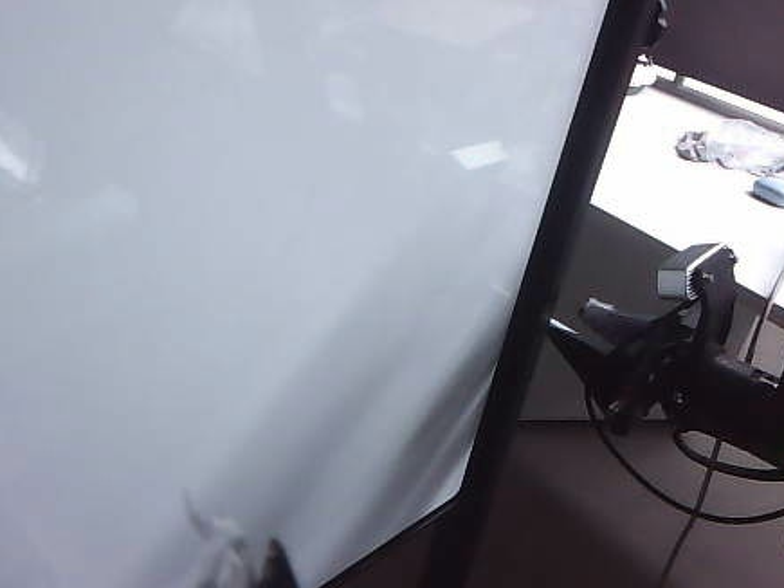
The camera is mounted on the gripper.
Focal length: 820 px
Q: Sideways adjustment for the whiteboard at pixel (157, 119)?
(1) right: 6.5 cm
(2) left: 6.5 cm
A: (2) left: 6.5 cm
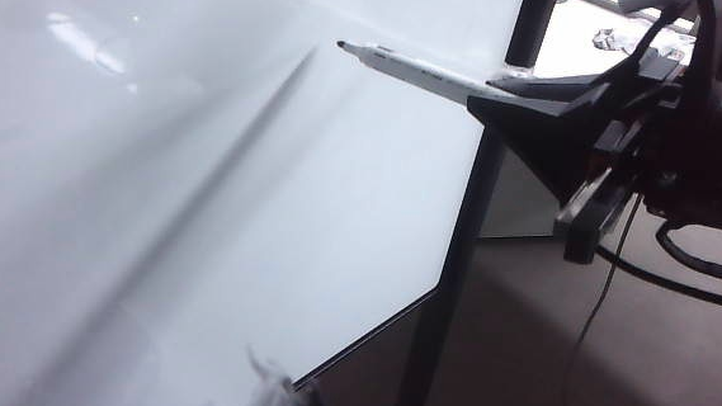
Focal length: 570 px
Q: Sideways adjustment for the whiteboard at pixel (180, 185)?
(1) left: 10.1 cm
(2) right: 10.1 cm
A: (1) left: 10.1 cm
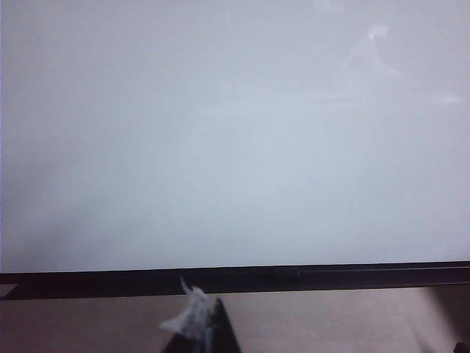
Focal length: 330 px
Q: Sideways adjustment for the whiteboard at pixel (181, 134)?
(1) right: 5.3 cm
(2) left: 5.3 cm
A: (2) left: 5.3 cm
